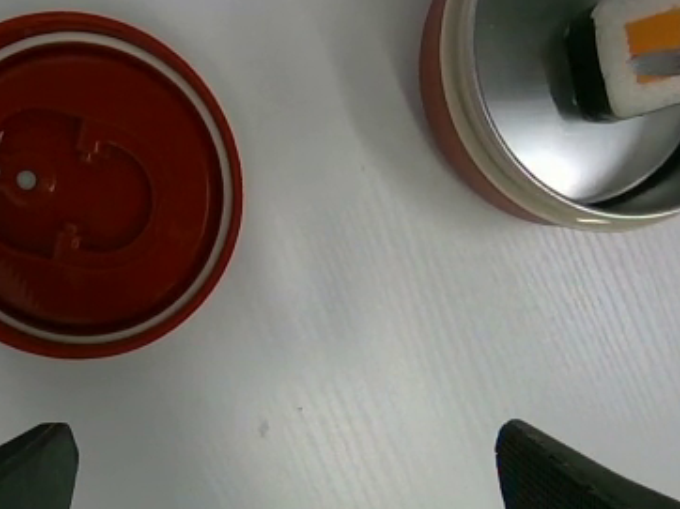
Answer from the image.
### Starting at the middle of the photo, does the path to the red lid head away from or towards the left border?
Towards

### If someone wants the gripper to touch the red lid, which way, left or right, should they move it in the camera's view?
Left

